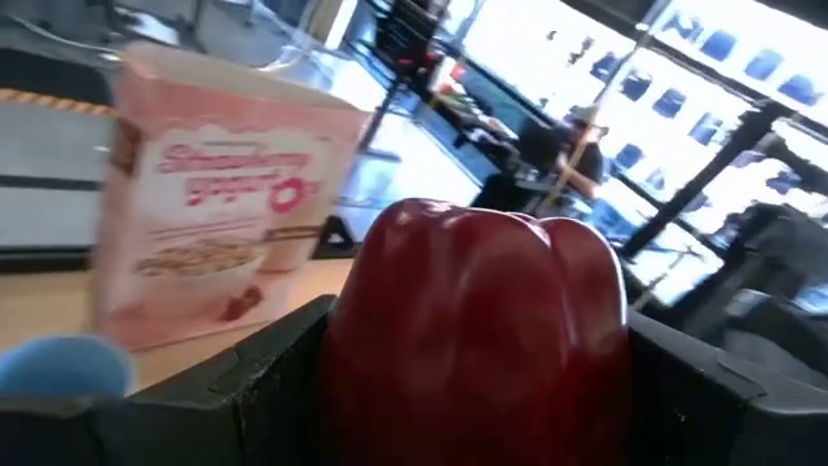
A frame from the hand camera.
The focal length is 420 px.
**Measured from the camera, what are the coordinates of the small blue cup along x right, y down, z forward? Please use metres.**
(-0.245, 0.091, 0.292)

